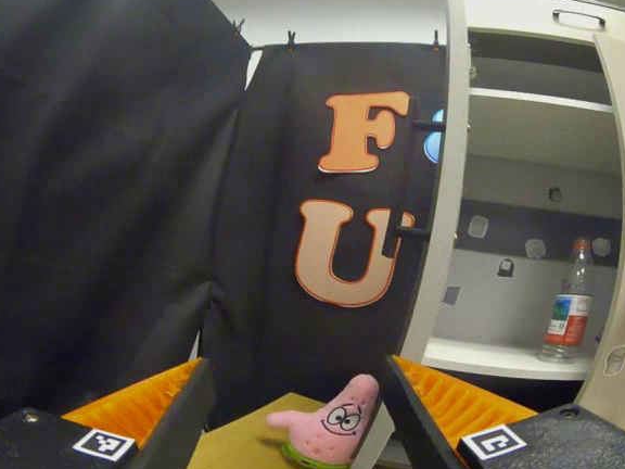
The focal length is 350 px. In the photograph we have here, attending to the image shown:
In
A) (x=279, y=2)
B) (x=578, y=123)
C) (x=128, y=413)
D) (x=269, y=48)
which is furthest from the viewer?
(x=279, y=2)

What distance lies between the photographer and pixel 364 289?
36.80 inches

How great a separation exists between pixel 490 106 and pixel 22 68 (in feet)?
2.68

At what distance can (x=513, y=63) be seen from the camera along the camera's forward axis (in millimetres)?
518

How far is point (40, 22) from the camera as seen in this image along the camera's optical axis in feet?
1.18

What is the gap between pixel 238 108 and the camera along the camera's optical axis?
1.06 metres

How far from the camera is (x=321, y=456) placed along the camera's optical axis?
557 mm

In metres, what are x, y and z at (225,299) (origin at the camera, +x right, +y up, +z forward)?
(-0.250, -0.218, 0.974)

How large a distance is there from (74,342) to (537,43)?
112.9 centimetres

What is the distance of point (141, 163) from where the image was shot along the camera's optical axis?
2.317 ft

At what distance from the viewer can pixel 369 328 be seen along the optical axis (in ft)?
3.06

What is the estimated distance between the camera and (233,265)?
3.227 ft

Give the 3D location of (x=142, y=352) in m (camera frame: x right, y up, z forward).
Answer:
(-0.418, -0.351, 0.759)

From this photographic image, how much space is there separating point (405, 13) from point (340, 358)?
1.68m

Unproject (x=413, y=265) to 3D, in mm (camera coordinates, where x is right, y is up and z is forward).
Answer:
(268, -97, 892)

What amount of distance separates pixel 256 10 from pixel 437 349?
83.50 inches

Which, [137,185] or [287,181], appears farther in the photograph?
[287,181]

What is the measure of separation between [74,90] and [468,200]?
0.84 meters

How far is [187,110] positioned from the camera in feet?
2.69

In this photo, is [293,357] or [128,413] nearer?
[128,413]

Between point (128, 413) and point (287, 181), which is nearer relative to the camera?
point (128, 413)

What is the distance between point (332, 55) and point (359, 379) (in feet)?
3.68

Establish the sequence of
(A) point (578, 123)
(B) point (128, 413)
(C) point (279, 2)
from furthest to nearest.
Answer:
(C) point (279, 2) > (A) point (578, 123) > (B) point (128, 413)
